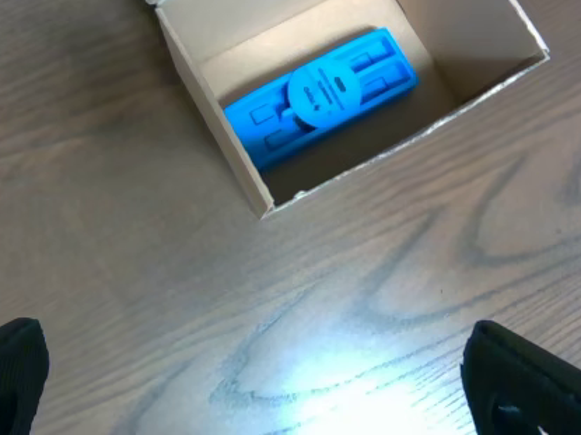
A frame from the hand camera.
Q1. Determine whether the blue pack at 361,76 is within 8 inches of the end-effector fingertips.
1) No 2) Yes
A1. 1

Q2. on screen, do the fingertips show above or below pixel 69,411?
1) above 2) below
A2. 1

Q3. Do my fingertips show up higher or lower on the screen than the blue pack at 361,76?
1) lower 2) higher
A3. 1

